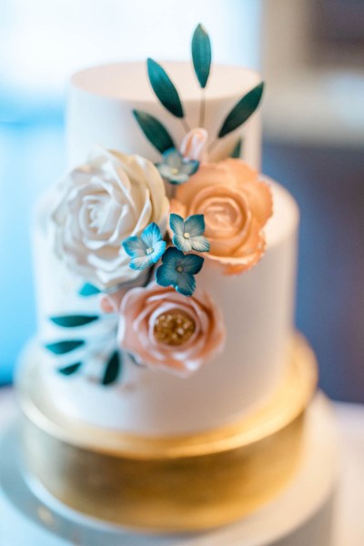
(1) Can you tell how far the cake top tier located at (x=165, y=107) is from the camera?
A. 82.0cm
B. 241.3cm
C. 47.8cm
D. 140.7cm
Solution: A.
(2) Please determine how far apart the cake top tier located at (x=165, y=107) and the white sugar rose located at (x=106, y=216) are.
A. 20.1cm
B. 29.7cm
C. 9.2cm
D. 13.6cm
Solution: C.
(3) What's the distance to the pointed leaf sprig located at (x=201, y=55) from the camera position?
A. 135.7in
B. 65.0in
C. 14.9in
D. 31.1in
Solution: D.
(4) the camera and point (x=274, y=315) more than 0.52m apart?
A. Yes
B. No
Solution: A.
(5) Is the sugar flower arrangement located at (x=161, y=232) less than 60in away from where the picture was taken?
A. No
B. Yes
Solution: B.
